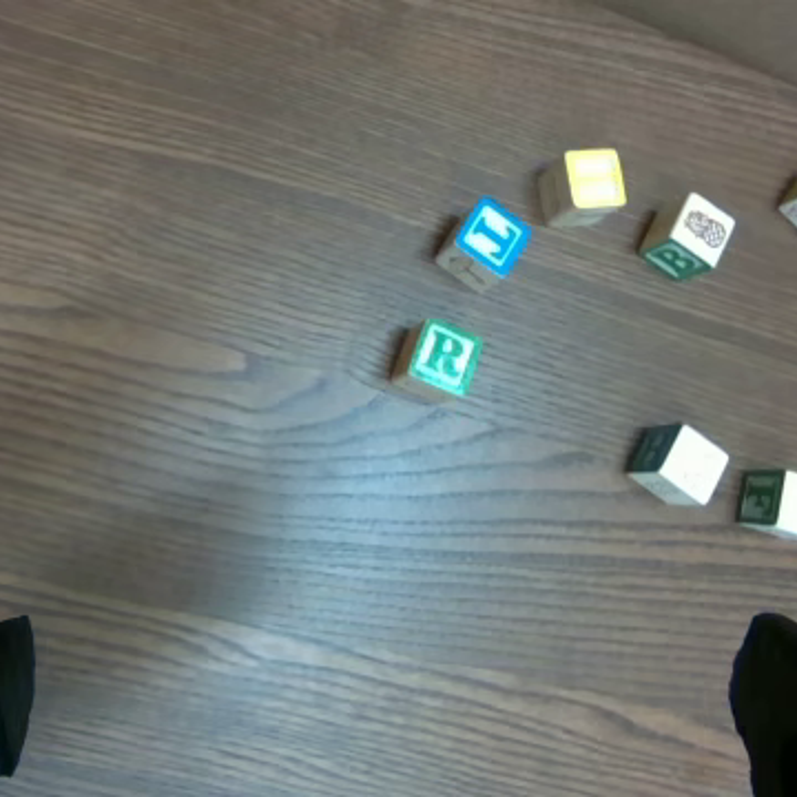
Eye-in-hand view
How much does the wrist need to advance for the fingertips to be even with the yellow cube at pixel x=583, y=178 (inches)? about 11.9 inches
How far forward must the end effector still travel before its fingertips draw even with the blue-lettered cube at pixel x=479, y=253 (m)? about 0.269 meters
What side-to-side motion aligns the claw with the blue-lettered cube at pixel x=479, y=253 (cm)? right 6.1 centimeters
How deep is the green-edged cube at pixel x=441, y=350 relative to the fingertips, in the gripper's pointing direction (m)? about 0.240 meters
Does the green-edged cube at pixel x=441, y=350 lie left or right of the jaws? right
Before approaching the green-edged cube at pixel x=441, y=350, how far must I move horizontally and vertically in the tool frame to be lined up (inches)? right 1.7 inches, then down 2.1 inches
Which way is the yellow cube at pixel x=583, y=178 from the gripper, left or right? right
